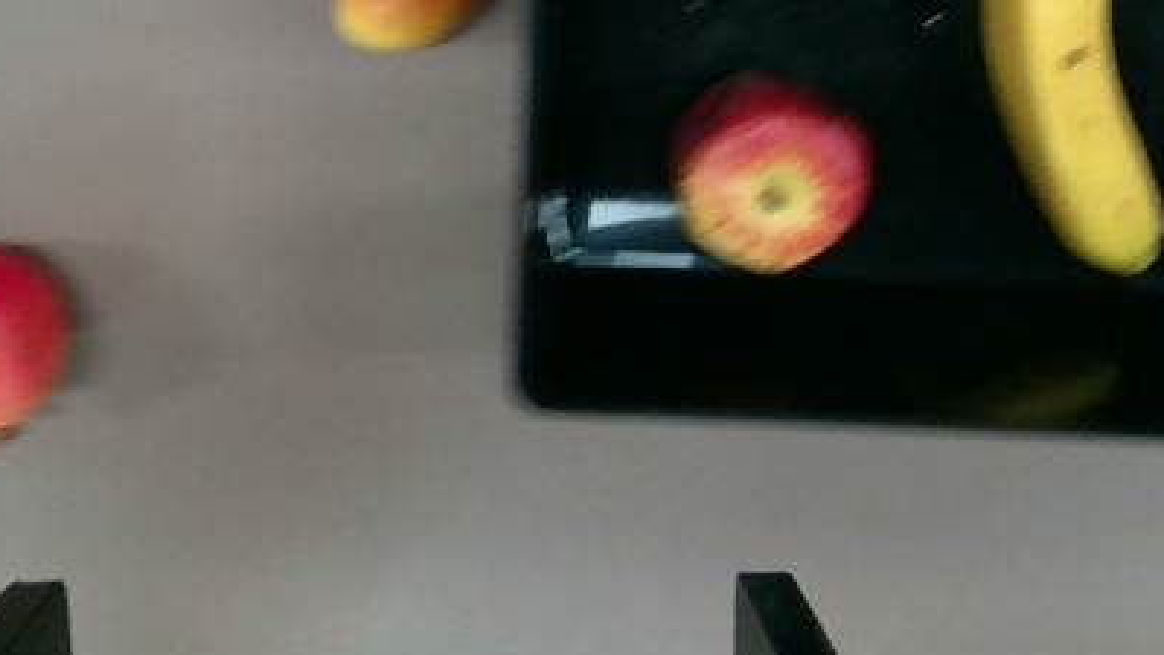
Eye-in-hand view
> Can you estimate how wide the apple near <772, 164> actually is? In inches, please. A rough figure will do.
Around 3 in across.
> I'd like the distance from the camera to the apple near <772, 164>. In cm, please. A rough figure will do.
Looks like 40 cm.
